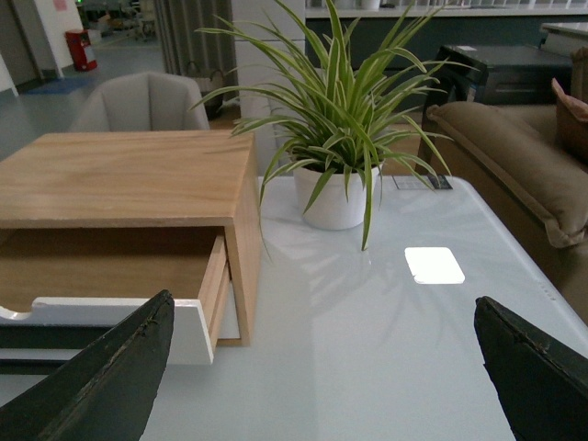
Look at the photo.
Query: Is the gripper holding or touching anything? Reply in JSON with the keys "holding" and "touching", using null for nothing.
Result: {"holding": null, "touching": null}
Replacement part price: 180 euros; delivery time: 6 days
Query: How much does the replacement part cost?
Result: 180 euros
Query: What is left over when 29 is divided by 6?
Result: 5
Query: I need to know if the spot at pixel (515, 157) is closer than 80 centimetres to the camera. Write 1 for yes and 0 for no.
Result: 0
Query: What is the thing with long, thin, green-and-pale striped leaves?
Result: a potted spider plant
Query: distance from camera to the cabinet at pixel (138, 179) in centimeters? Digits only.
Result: 44.9
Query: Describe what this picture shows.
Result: A leafy plant in a white pot stands on a pale table beside a wooden box with an open front, with two dark gripper fingers in the foreground and chairs and furniture behind.
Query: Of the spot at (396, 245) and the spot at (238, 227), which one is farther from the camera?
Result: spot at (396, 245)
